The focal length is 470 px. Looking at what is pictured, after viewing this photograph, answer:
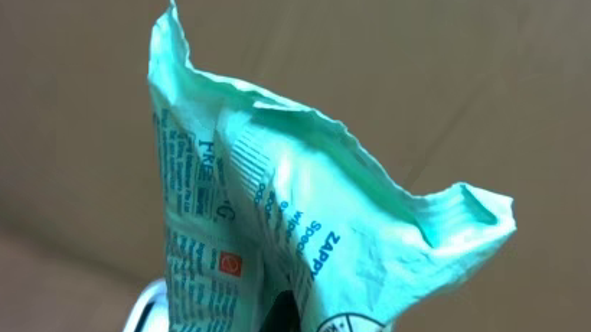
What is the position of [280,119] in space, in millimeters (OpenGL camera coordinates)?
(-3, 9, -94)

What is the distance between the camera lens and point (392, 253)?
82 mm

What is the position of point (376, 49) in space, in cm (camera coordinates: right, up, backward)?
(5.4, 7.6, -30.1)

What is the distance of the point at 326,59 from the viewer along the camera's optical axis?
316 mm

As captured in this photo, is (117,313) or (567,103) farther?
(117,313)

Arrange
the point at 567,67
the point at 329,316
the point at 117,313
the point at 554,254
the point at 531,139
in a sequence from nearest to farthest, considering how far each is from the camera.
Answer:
the point at 329,316 → the point at 567,67 → the point at 531,139 → the point at 554,254 → the point at 117,313

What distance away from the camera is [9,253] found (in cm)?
50.0

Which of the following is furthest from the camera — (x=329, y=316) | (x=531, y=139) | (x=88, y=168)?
(x=88, y=168)

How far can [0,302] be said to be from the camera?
463mm

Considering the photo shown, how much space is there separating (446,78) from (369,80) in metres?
0.051

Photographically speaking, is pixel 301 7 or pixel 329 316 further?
pixel 301 7

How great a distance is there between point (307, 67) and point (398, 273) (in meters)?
0.258

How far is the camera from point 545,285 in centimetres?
37.5

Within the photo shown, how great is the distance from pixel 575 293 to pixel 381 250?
0.373m

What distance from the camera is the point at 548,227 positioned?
342 millimetres

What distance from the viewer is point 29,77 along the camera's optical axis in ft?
1.345

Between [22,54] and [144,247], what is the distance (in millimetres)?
214

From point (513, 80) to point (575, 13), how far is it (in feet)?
0.168

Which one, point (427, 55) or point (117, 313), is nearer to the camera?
point (427, 55)

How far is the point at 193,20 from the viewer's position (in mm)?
328

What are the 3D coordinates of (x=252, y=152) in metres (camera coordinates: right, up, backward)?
(-0.008, 0.003, -0.093)

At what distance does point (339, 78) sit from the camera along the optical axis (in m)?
0.321

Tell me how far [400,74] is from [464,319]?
0.250 meters
